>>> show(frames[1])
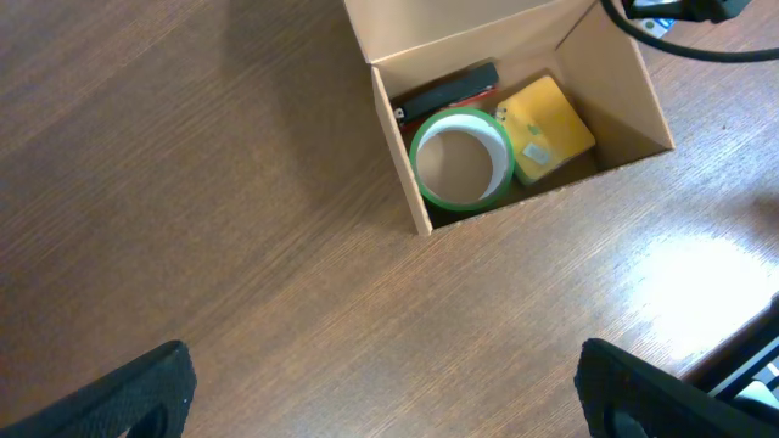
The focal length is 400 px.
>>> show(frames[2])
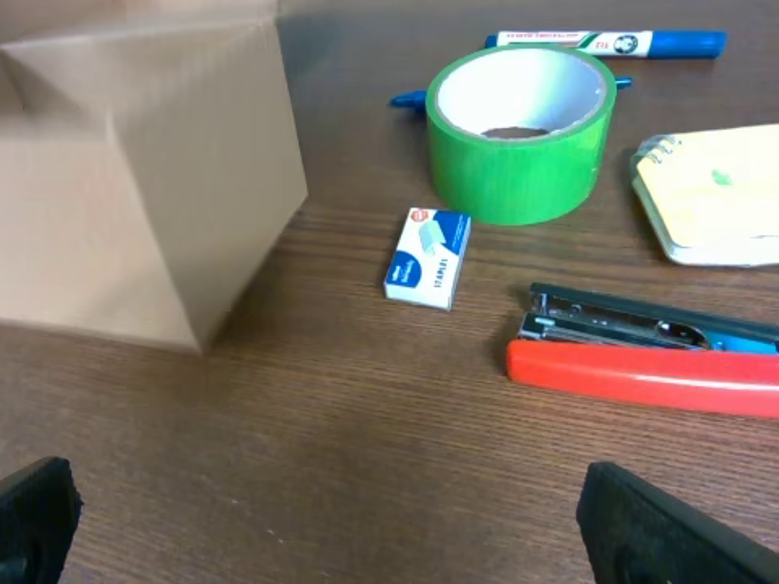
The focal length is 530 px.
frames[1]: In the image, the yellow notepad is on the right.
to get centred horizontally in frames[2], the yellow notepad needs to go left.
